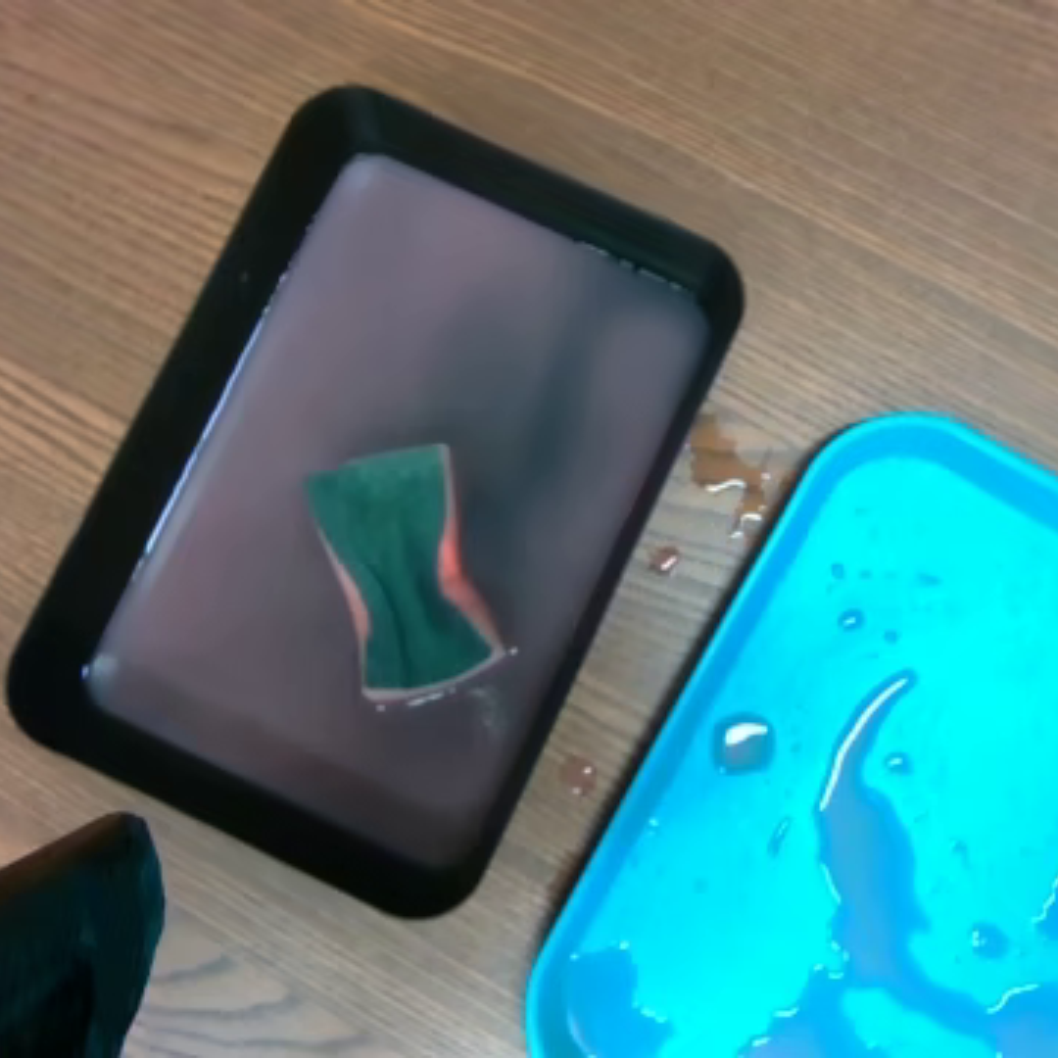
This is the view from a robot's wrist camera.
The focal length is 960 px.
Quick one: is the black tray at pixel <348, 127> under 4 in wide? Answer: no
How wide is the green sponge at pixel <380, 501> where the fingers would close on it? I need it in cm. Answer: Just about 4.5 cm.
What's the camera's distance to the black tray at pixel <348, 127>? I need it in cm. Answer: It's roughly 38.1 cm from the lens.
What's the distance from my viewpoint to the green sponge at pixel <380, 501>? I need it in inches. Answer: 14.0 in, roughly.
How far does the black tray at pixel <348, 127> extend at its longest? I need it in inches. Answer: 11.3 in or so.
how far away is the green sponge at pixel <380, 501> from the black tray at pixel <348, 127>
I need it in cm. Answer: It's about 15.4 cm.
